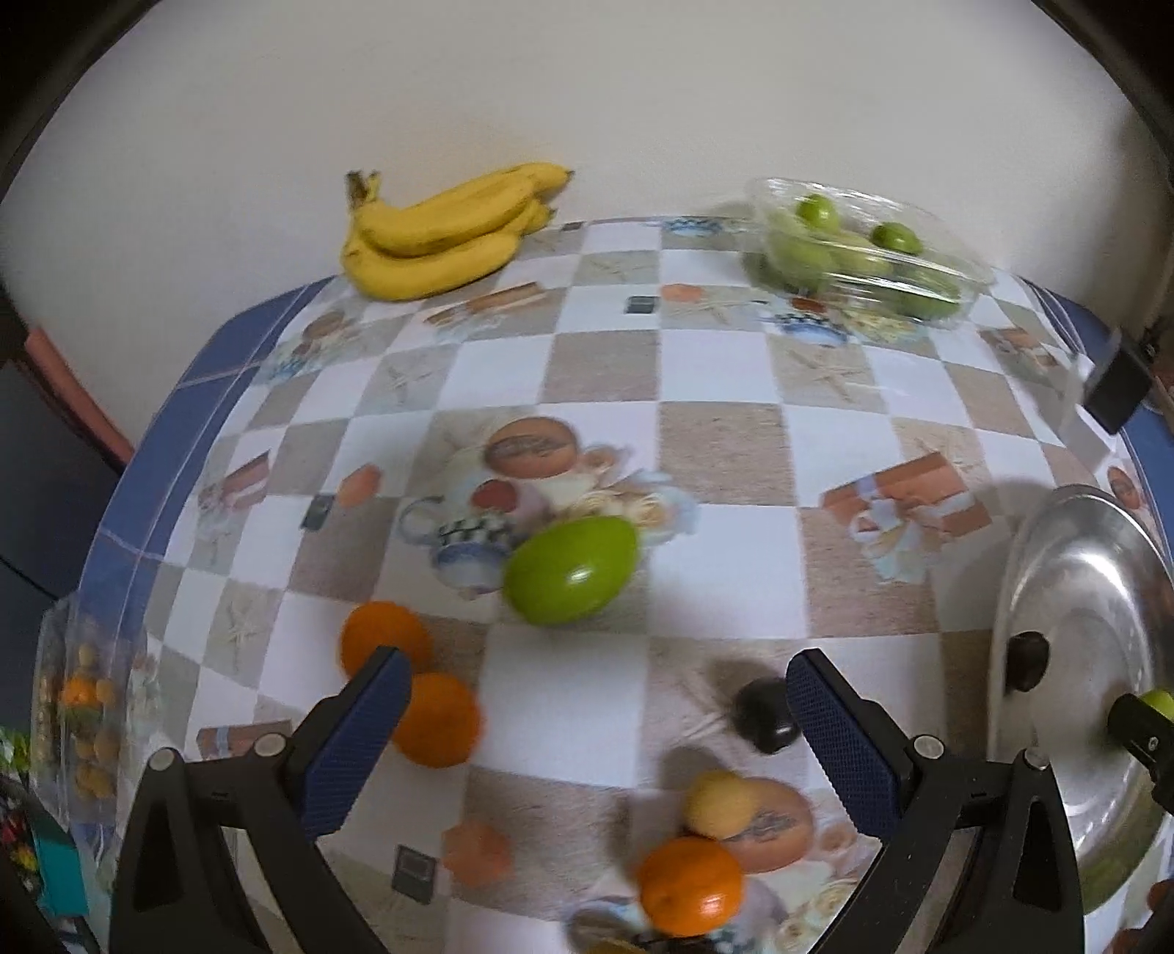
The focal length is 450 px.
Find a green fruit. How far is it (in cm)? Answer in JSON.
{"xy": [569, 571], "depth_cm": 15.8}
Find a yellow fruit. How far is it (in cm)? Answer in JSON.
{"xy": [381, 276], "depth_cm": 31.3}
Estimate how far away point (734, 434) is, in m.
0.212
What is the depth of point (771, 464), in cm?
20.1
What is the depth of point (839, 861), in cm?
11.3
